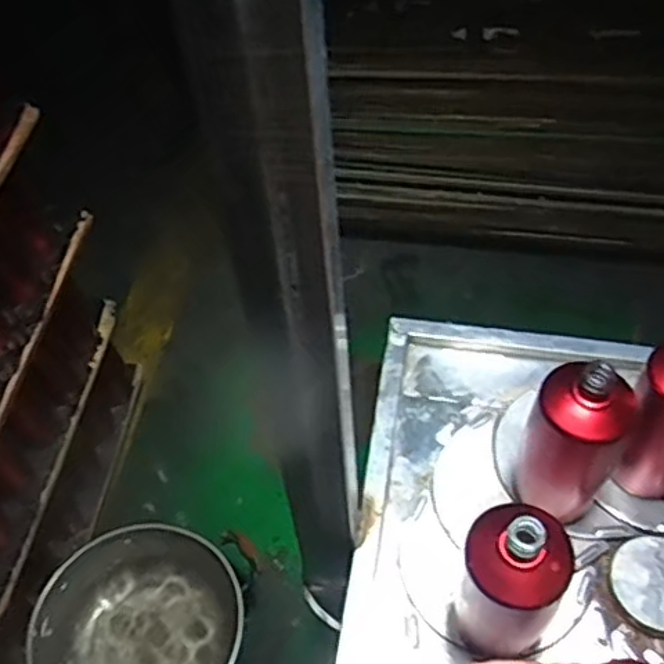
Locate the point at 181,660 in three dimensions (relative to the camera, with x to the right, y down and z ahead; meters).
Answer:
(-0.241, 0.527, 1.230)

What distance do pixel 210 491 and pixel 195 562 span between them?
333mm

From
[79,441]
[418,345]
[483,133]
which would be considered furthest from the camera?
[483,133]

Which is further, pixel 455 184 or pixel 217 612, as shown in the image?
pixel 455 184

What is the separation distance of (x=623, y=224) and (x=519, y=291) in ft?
1.039

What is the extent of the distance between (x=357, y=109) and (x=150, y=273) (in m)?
0.562

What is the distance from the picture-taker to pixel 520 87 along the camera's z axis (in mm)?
1423

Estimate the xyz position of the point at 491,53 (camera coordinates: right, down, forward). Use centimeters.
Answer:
(29.5, -51.4, 143.5)

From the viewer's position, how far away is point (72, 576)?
1.177m

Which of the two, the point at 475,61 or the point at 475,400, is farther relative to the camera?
the point at 475,61

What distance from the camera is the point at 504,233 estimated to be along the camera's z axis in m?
1.771

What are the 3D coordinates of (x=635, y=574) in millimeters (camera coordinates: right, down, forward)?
(274, 219, 694)

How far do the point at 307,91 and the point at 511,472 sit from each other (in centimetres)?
50.6

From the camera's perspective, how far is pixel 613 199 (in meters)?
1.640

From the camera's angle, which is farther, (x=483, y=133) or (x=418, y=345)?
(x=483, y=133)

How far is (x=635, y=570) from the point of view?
697 millimetres

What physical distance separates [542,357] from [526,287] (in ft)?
3.670

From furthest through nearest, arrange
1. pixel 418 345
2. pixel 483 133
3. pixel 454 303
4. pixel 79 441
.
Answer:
pixel 454 303 > pixel 483 133 > pixel 79 441 > pixel 418 345

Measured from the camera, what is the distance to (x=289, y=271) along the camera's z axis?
1.426 ft

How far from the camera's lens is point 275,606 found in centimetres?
144.5

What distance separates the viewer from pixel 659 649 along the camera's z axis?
66.6 cm

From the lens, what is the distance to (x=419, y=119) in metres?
1.553

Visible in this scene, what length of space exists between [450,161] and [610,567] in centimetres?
108.1
